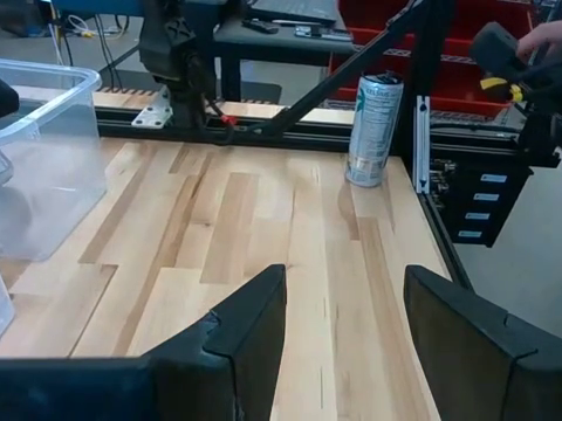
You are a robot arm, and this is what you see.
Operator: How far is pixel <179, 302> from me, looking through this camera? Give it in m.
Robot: Depth: 0.377m.
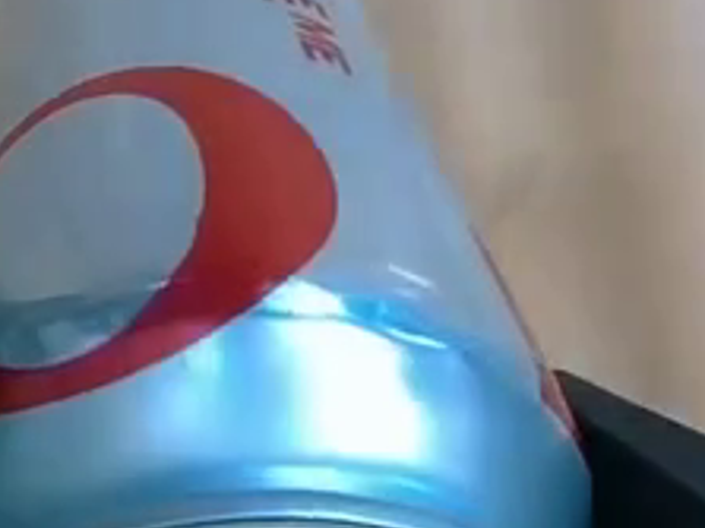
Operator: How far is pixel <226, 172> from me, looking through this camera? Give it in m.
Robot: Depth: 0.087m.
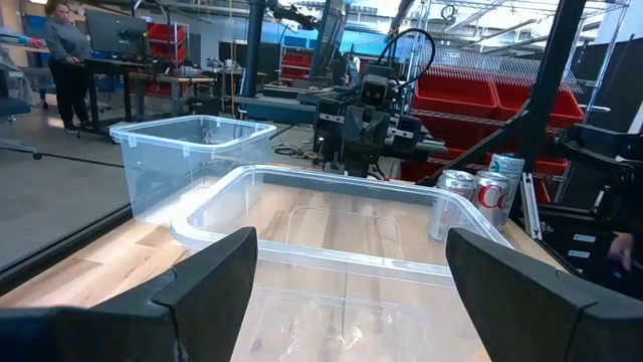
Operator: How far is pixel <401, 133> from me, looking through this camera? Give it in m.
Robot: Depth: 0.592m.
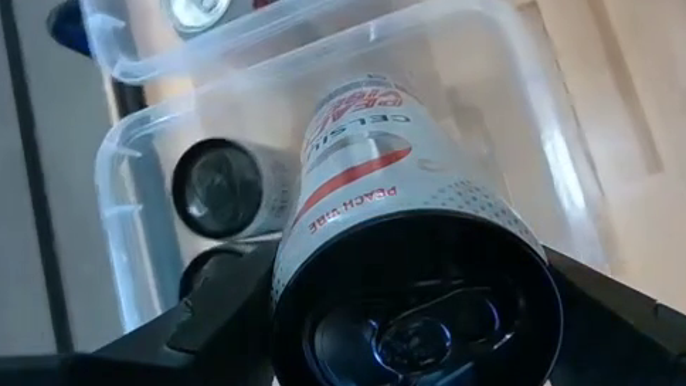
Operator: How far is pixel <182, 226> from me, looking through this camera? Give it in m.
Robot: Depth: 0.307m.
